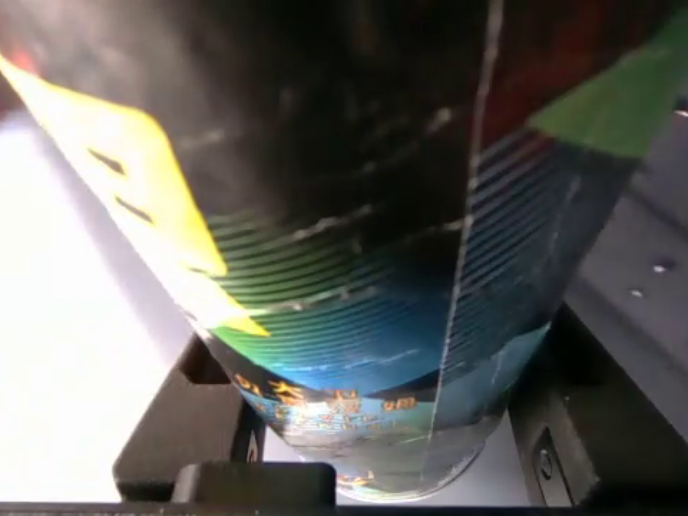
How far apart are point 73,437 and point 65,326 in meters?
0.061

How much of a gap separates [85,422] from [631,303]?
0.831 feet

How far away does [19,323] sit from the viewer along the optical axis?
25.7 cm

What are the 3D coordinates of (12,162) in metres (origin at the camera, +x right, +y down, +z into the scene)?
(-0.224, -0.064, 0.318)

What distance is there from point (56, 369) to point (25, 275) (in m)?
0.067

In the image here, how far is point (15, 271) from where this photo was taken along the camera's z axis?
0.900ft

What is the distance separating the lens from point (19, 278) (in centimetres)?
27.1

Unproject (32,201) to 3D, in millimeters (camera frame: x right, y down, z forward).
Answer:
(-197, -36, 299)

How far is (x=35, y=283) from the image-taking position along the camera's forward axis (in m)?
0.268

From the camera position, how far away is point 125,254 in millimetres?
268

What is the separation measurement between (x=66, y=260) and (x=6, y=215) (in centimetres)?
6.4

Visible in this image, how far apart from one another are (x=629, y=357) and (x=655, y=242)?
6.9cm

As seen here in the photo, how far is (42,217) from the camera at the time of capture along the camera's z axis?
29.1cm

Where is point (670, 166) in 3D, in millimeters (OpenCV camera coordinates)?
(100, -28, 143)

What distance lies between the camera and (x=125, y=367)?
235mm

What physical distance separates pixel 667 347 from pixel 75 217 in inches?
12.60

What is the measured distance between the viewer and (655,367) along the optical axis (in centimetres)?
20.5

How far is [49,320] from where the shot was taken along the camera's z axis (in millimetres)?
255
